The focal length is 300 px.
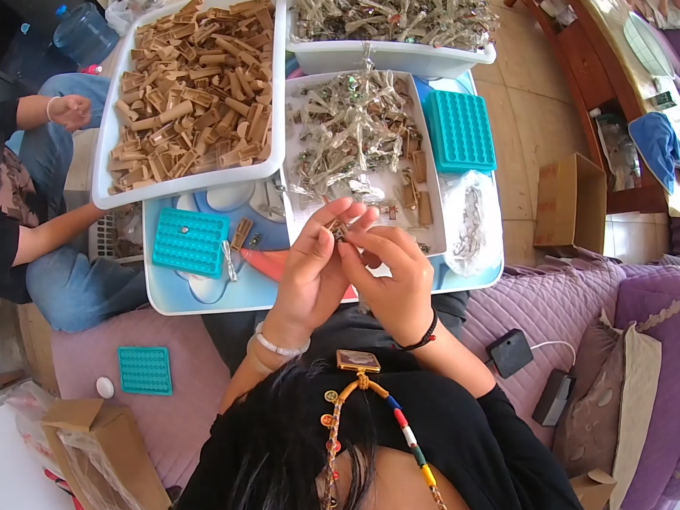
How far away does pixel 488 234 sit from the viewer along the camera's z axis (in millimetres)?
432

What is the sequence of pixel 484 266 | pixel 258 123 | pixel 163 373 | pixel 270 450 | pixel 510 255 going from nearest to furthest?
pixel 270 450 < pixel 258 123 < pixel 484 266 < pixel 163 373 < pixel 510 255

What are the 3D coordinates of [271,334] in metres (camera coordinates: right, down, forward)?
(-0.071, 0.081, 0.296)

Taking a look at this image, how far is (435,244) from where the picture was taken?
0.441 metres

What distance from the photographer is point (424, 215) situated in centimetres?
43.3

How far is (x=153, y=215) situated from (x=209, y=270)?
141mm

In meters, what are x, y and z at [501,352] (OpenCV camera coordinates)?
(0.304, 0.180, 0.485)

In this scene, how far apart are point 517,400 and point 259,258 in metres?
0.602

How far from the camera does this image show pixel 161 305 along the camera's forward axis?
0.423m

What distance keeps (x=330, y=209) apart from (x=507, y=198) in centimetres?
103.9

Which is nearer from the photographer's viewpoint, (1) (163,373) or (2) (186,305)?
(2) (186,305)

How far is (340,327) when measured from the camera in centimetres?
41.7

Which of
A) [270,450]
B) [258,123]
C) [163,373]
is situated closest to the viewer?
[270,450]

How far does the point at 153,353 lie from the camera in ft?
1.585

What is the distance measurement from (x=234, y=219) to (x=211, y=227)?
0.038m

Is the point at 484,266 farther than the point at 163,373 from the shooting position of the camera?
No

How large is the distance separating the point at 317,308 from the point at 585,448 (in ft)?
2.459

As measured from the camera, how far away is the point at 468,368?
305 millimetres

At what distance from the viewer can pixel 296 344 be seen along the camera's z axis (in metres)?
0.303

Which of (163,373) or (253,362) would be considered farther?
(163,373)

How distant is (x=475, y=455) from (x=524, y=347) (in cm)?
38.0

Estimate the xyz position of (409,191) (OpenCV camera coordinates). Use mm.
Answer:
(102, -95, 430)

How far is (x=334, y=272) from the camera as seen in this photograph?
28.9cm
